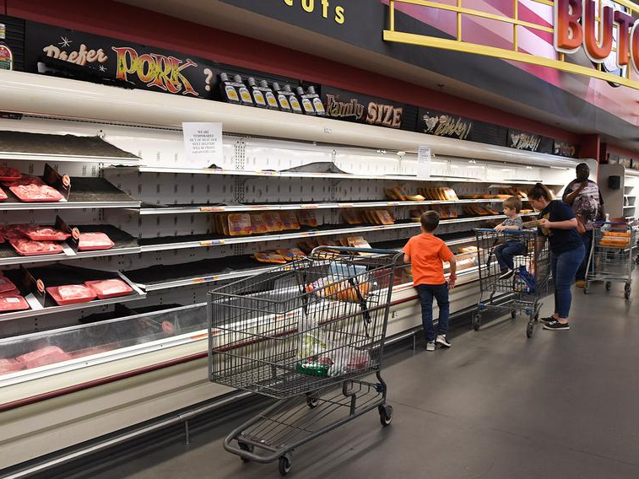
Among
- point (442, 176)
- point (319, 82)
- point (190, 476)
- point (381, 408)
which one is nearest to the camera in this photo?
point (190, 476)

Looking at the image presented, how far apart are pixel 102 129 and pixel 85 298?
50.1 inches

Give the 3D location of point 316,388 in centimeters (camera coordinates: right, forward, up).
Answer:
(-2, 294, -79)

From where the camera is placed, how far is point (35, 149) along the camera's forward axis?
3.30m

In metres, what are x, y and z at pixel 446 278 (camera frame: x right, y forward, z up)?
(1.37, 5.92, -0.42)

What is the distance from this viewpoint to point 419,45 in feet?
20.8

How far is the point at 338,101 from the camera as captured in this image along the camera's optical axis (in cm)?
629

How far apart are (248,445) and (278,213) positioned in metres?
3.01

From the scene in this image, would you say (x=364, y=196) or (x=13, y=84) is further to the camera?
(x=364, y=196)

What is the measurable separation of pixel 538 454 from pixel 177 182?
348 centimetres

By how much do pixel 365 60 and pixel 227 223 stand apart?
2.60m

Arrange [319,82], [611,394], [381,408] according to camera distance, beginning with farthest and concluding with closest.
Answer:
[319,82]
[611,394]
[381,408]

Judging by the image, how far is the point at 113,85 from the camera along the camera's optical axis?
3780 mm

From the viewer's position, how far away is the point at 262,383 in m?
2.89

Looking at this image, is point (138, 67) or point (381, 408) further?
point (138, 67)

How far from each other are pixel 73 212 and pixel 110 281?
71 cm

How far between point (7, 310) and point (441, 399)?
2895 mm

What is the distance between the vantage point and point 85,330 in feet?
10.7

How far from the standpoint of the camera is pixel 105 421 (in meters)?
2.96

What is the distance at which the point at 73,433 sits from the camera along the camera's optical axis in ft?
9.27

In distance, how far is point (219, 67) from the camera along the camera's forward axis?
4.98 metres

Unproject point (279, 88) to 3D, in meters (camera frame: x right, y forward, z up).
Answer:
(-0.40, 5.58, 1.53)
